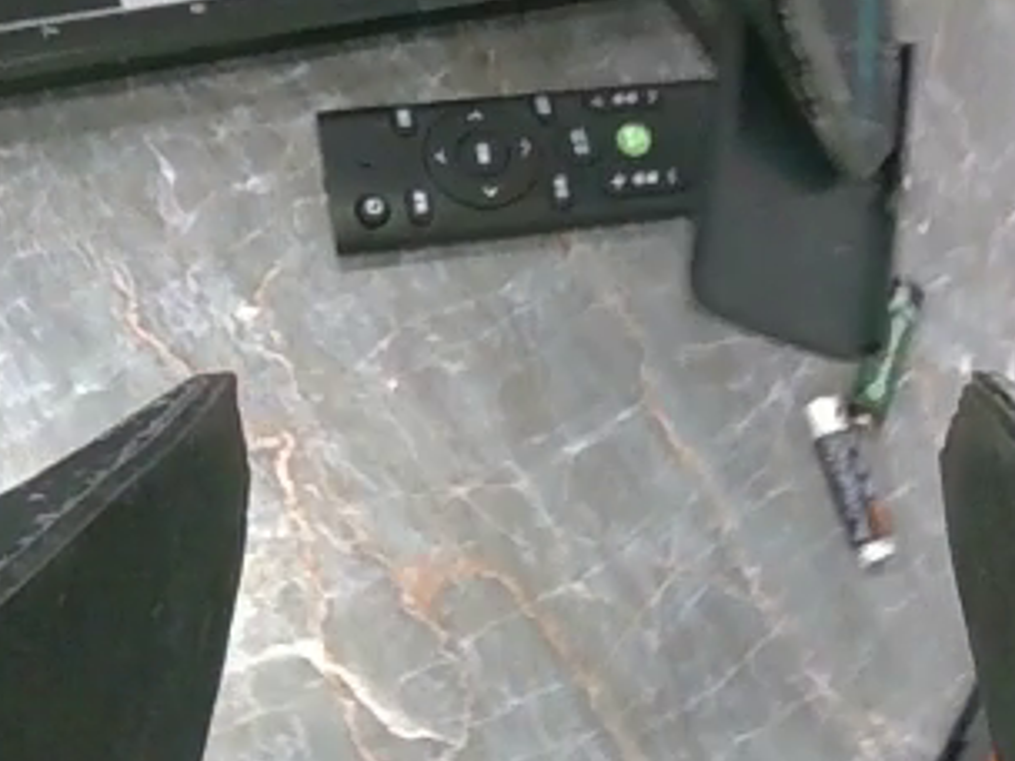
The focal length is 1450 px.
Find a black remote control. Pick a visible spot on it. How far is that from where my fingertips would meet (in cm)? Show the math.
Where the fingertips would meet: at (595, 401), depth ≈ 15.0 cm
Black remote control: at (572, 158), depth ≈ 36.9 cm
Ahead = object depth − fingertip depth = 36.9 − 15.0 = 21.9 cm
Right of the fingertips ≈ -0.8 cm
Down from the fingertips ≈ -3.7 cm
Total distance = √(ahead² + right² + down²) = √(21.9² + (-0.8)² + (-3.7)²) = 22.2 cm
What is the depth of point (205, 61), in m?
0.367
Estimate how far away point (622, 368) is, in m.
0.359
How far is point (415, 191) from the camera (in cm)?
35.5
